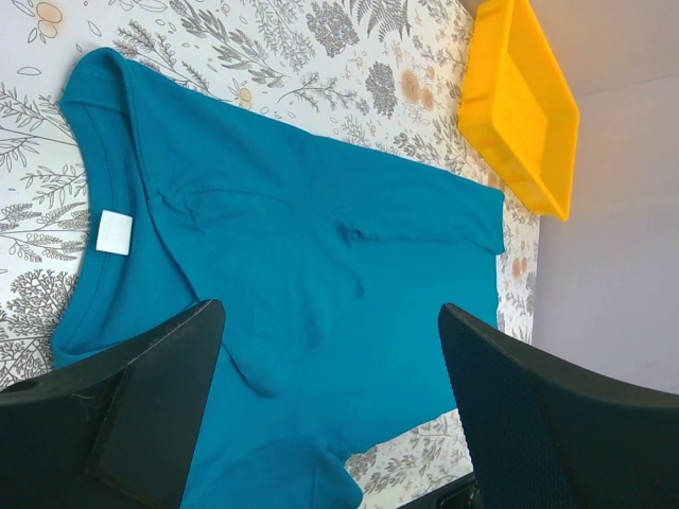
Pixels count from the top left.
In this image, the depth of the neck tag near (112, 232) is roughly 0.265m.
Going straight from the surface at (603, 370) to the surface at (334, 181) covers 0.697m.
Of the collar near (86, 127) and the surface at (572, 205), the lower depth value goes to the collar near (86, 127).
